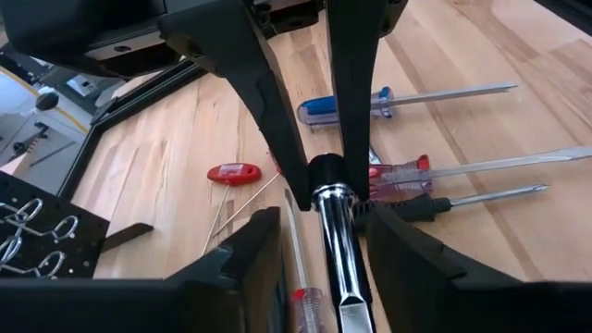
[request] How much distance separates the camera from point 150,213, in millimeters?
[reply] 396
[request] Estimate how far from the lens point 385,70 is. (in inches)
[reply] 13.6
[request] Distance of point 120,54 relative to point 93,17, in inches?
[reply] 1.1
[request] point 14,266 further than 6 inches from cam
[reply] Yes.
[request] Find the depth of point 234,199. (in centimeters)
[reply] 33.7
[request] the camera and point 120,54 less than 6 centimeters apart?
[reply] No.
